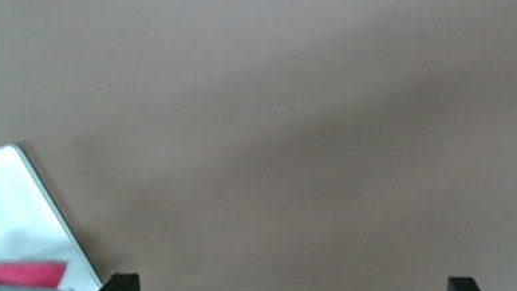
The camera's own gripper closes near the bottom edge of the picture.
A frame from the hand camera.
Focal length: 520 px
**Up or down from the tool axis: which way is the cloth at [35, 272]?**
Down.

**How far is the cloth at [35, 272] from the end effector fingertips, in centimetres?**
42.4 centimeters.

